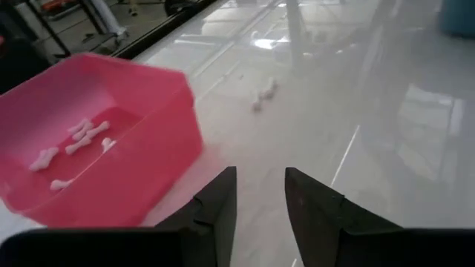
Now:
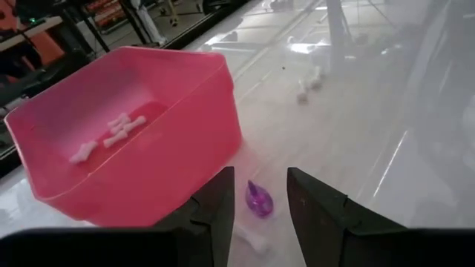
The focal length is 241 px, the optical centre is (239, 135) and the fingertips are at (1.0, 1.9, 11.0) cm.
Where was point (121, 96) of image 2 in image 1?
[82, 102]
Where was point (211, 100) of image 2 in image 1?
[174, 114]
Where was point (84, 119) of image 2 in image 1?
[42, 126]
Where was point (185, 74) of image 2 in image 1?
[149, 85]
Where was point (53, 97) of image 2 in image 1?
[6, 105]
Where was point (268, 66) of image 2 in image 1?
[232, 60]
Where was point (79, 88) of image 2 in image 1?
[36, 95]
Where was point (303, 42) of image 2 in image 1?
[266, 38]
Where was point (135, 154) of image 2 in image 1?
[106, 167]
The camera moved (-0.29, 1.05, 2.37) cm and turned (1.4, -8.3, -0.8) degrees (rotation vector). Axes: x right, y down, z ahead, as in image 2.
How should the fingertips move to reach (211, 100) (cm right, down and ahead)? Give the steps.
Same point in image 1: (174, 114)
Lens distortion: small
With the camera's turn undone = (174, 114) rotated by (-1.4, 8.3, 0.8) degrees = (211, 120)
Disparity in y = 120 - 100 = 20 px
Pixels from centre = 120 - 135 = -15 px
Depth = (focal length * move down - pixels from centre * move ahead) / disparity = (241 * 1.05 - (-15) * 2.37) / 20 = (253.05 - (-35.55)) / 20 = 288.6 / 20 = 14.4 cm
Right of the camera = (x - centre x) * depth / focal length = (211 - 239) * 14.4 / 241 = -1.7 cm
Down from the camera = (y - centre y) * depth / focal length = (100 - 135) * 14.4 / 241 = -2.1 cm
From the fingertips = (right, down, depth) - fingertips = (-1.7, -2.1, 14.4) - (1.0, 1.9, 11.0) = (-2.7, -4.0, 3.4) cm
Between the fingers? no
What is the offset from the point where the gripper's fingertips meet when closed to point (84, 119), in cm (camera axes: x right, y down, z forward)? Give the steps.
Same point in image 1: (42, 126)
Lens distortion: small
With the camera's turn undone = (42, 126) rotated by (-1.4, 8.3, 0.8) degrees = (95, 130)
Disparity in x = 95 - 84 = 11 px
Pixels from centre = 95 - 239 = -144 px
Depth = (focal length * move right - pixels from centre * move ahead) / disparity = (241 * (-0.29) - (-144) * 2.37) / 11 = (-69.89 - (-341.28)) / 11 = 271.39 / 11 = 24.7 cm
Right of the camera: about -16.1 cm
Down from the camera: about -1.6 cm
From the fingertips = (right, down, depth) - fingertips = (-16.1, -1.6, 24.7) - (1.0, 1.9, 11.0) = (-17.1, -3.5, 13.7) cm
Between the fingers? no
